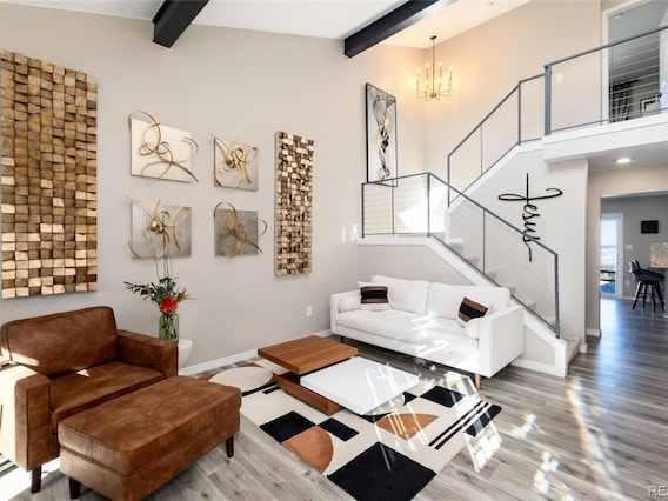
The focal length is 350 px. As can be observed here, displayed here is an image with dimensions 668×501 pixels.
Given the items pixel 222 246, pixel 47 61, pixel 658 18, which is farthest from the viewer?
pixel 658 18

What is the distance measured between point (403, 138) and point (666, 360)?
5.02 metres

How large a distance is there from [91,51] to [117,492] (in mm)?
3373

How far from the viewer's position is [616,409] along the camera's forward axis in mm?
2838

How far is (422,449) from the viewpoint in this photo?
7.68ft

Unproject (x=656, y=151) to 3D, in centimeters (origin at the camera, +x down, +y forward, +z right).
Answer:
(-117, 395, 380)

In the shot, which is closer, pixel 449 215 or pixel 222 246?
pixel 222 246

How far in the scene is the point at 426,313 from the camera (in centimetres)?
435

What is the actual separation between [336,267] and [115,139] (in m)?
3.15

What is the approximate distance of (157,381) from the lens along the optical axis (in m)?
2.56

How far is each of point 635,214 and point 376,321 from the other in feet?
26.2

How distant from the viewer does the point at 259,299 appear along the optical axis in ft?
14.3

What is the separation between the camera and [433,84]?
6605 mm

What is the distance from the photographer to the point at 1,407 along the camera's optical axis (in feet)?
6.93

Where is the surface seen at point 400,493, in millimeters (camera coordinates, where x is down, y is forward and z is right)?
(1363, 1949, 375)

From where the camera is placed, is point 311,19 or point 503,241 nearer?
point 311,19

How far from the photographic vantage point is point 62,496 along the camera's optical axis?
201cm

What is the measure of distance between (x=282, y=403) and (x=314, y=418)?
380 millimetres

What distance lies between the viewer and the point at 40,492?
2047 mm

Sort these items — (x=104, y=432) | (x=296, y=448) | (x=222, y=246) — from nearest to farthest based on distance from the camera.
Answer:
(x=104, y=432) → (x=296, y=448) → (x=222, y=246)

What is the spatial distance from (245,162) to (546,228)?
407 centimetres

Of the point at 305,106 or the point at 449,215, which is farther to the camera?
the point at 449,215

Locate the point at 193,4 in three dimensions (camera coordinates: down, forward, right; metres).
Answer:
(-1.99, 2.88, -1.13)
